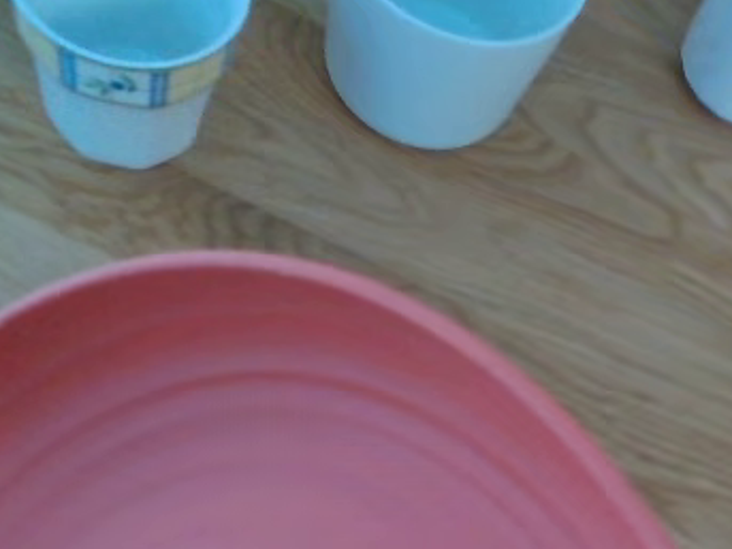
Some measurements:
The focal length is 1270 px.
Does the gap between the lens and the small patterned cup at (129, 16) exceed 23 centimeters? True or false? true
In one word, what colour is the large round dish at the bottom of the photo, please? Red
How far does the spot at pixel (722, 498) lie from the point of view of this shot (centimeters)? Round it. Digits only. 52
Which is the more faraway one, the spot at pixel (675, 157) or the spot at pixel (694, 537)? spot at pixel (675, 157)
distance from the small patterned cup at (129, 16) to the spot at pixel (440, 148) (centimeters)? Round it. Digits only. 14
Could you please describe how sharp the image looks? The image looks soft and slightly blurry.
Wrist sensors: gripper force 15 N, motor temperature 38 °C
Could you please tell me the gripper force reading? 15 N
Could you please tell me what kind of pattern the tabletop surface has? Wood grain
